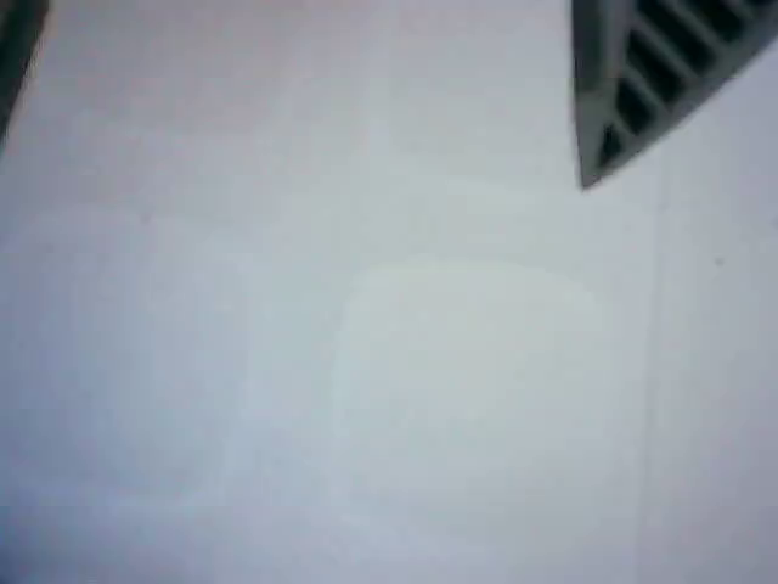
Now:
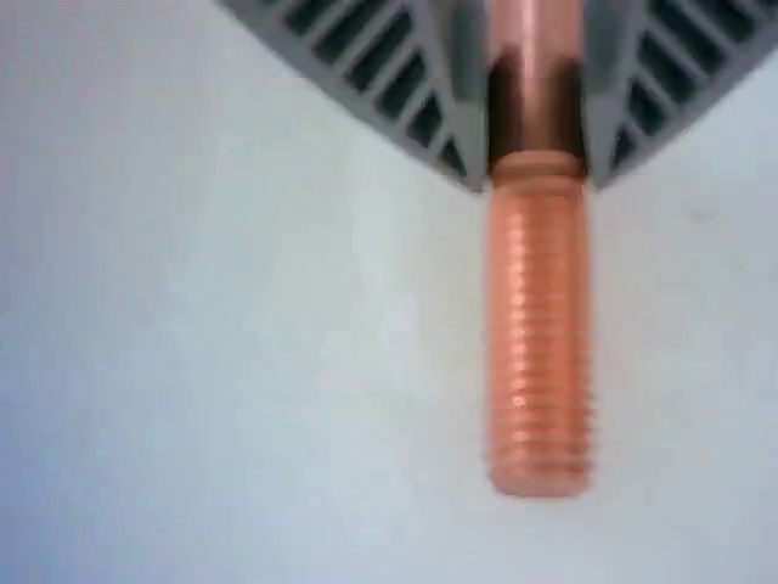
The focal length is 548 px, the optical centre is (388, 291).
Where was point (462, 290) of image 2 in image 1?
out of view
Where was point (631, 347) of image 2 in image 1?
out of view
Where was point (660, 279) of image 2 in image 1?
out of view
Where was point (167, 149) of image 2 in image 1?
out of view
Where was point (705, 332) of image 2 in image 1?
out of view
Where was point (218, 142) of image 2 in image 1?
out of view
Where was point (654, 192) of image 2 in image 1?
out of view
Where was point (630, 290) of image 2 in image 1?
out of view
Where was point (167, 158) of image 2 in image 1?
out of view
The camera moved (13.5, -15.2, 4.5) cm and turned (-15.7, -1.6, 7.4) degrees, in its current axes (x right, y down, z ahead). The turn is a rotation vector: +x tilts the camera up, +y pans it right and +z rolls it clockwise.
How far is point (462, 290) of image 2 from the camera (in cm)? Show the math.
Match in image 1: out of view, so can't triangulate
Estimated depth ≈ 13.3 cm
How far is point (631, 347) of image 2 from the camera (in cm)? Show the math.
Match in image 1: out of view, so can't triangulate
Estimated depth ≈ 13.8 cm
